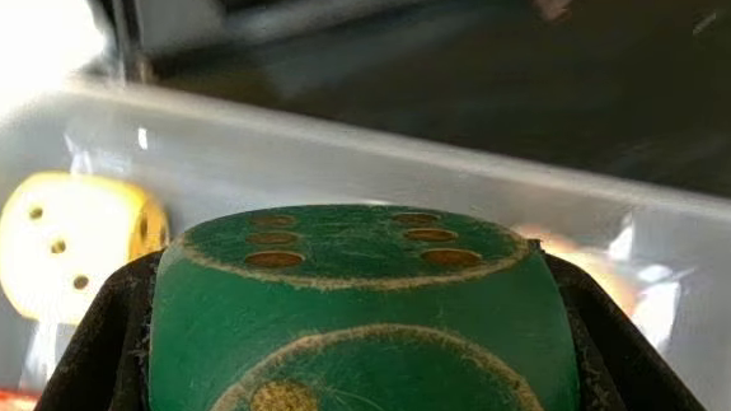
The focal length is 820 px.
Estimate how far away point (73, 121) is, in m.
0.320
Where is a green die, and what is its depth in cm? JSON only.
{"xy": [364, 356], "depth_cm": 7.7}
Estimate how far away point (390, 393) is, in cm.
7.7
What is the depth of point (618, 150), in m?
0.292
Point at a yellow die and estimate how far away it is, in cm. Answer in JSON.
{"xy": [81, 223], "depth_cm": 29.9}
